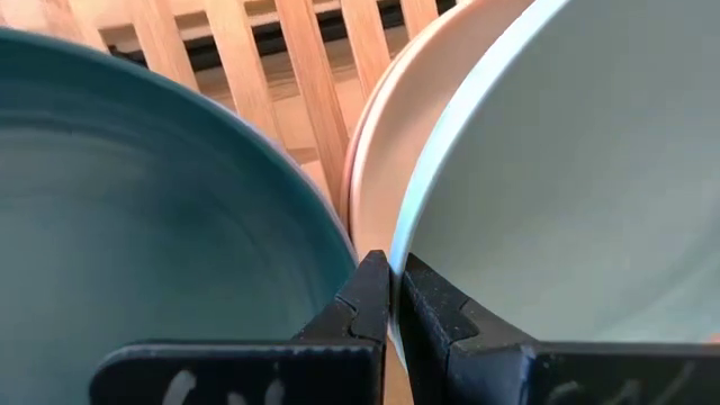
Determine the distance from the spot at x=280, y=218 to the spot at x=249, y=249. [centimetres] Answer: Around 1.6 cm, point to point.
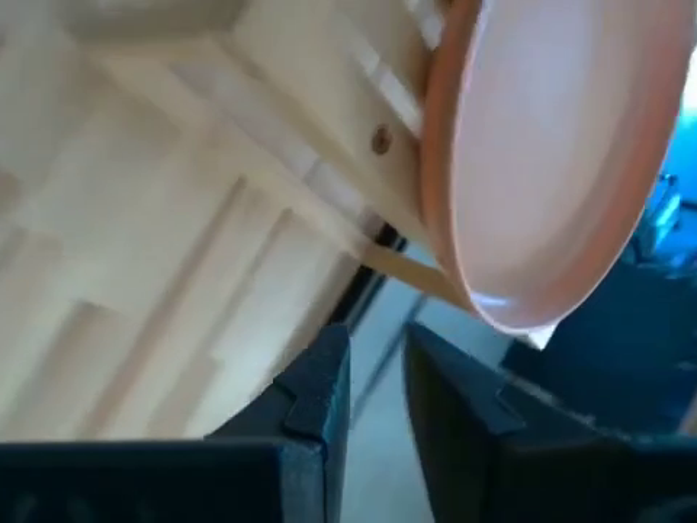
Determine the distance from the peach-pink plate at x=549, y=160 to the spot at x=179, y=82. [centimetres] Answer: Around 19.8 cm, point to point.
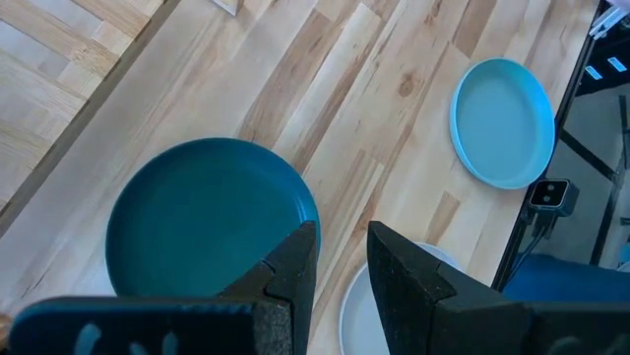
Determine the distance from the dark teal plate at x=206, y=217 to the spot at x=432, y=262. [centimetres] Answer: Around 28.9 cm, point to point.
